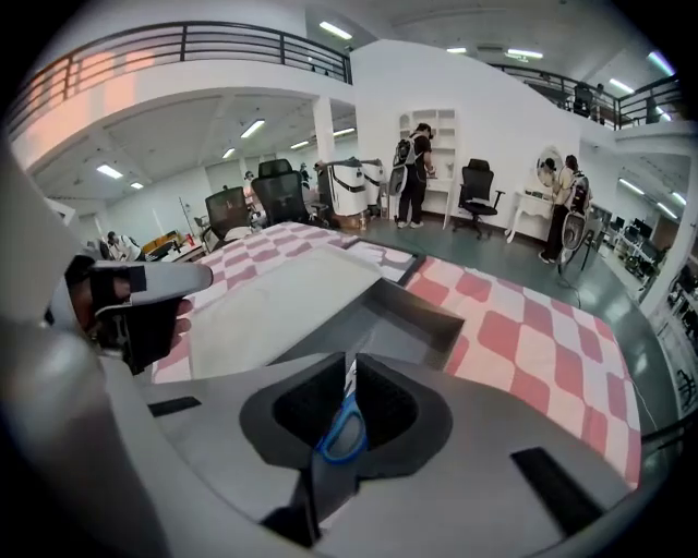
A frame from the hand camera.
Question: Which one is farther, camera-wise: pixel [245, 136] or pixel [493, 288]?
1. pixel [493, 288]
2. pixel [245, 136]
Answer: 2.

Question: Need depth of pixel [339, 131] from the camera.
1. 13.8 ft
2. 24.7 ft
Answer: 1.

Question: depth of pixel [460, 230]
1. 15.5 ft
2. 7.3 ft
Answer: 2.

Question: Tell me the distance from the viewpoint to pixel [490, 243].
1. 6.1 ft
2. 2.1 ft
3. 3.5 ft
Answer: 1.

